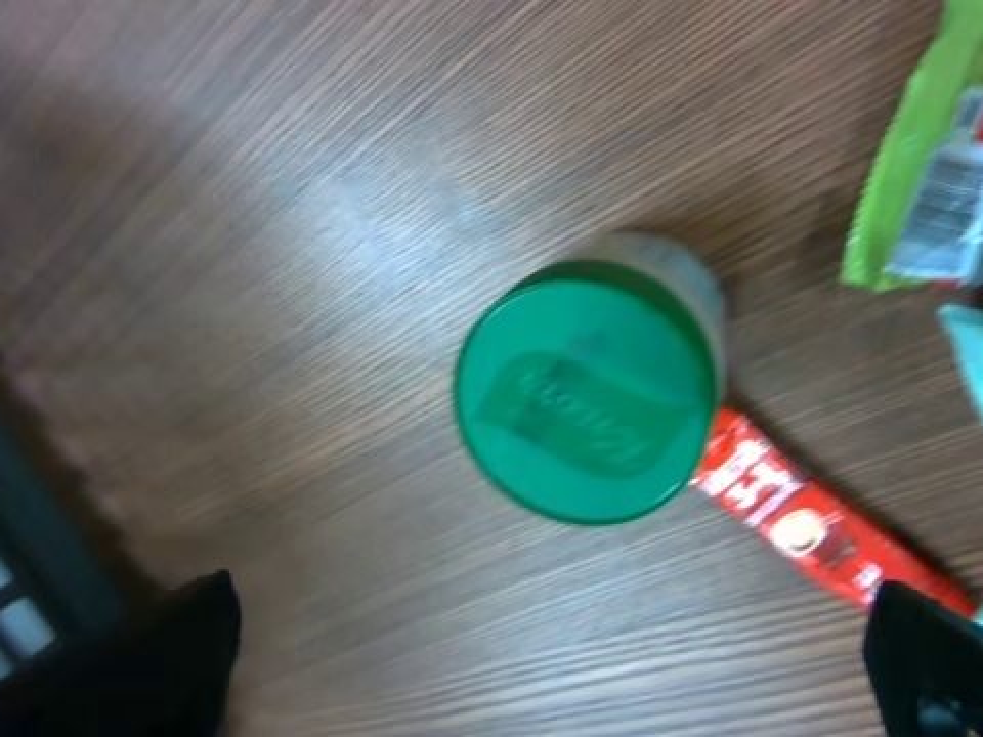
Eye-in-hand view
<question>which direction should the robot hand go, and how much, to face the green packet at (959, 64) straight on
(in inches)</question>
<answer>4.3 in to the right, 2.8 in up</answer>
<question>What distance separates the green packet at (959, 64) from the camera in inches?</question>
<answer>6.9 in</answer>
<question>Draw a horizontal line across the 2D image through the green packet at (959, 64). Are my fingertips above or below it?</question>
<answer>below</answer>
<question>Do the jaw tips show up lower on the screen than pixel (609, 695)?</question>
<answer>no</answer>
